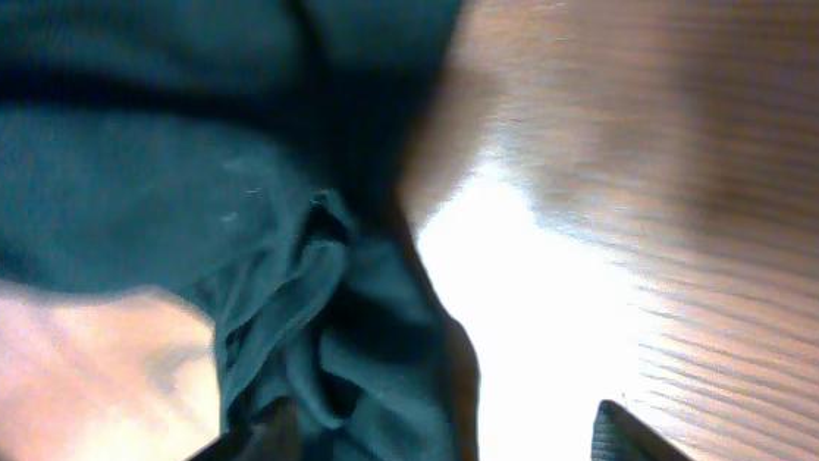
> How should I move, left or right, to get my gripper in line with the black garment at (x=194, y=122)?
Confirmed: left.
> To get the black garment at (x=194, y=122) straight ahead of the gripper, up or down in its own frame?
You'd move up.
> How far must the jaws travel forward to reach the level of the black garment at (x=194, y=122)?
Around 9.8 centimeters to go.
